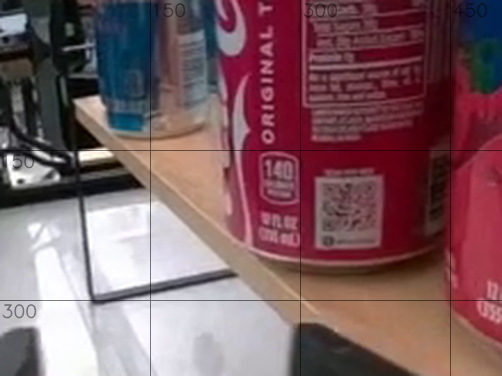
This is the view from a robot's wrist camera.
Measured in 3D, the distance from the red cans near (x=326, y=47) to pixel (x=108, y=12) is 7.2 in.
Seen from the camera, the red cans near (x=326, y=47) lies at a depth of 8.1 in.
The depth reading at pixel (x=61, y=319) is 20.1 in.
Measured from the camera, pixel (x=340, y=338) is 4.1 in away.
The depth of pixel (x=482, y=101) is 6.8 in.
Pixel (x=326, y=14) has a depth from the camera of 8.0 in.
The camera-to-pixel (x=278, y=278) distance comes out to 9.0 in.
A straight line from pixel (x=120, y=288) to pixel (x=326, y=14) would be 15.6 in long.
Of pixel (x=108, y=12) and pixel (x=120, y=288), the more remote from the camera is pixel (x=120, y=288).
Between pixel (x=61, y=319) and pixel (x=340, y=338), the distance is 17.3 in.
